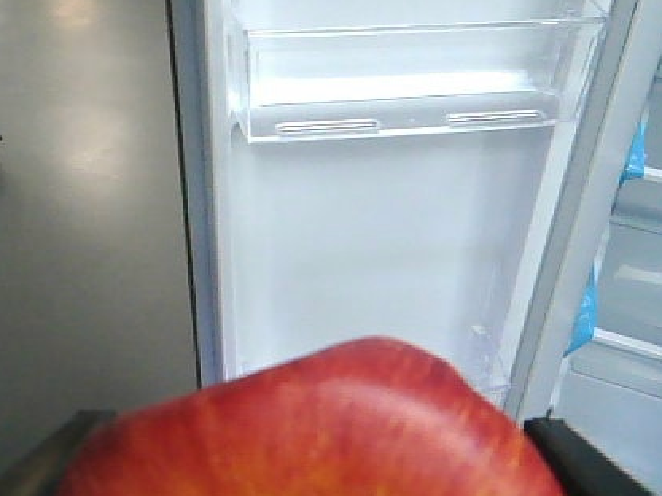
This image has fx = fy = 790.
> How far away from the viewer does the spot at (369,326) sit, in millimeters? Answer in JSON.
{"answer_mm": 822}
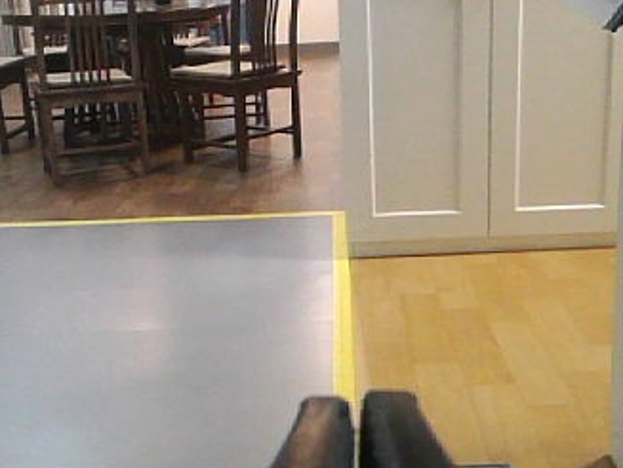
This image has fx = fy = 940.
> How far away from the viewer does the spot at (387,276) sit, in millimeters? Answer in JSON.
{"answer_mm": 2973}
